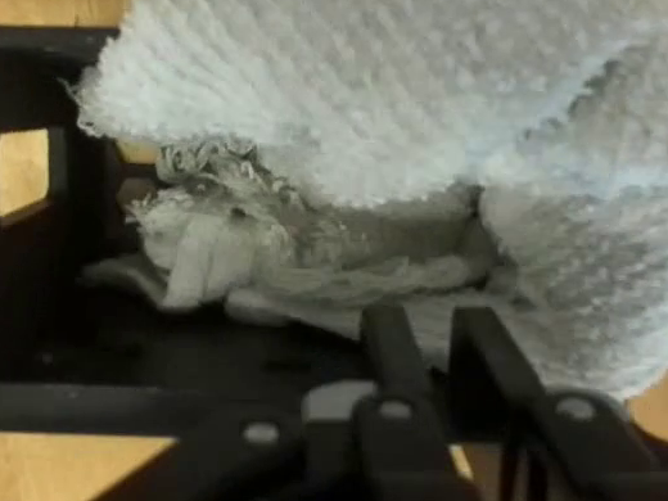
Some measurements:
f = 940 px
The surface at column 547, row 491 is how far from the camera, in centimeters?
11.8
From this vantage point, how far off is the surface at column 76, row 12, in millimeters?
297
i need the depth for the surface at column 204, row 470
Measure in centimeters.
10.7
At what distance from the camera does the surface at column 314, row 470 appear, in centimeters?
11.7
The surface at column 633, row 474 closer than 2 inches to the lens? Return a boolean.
false
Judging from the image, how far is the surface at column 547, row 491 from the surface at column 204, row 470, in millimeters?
42
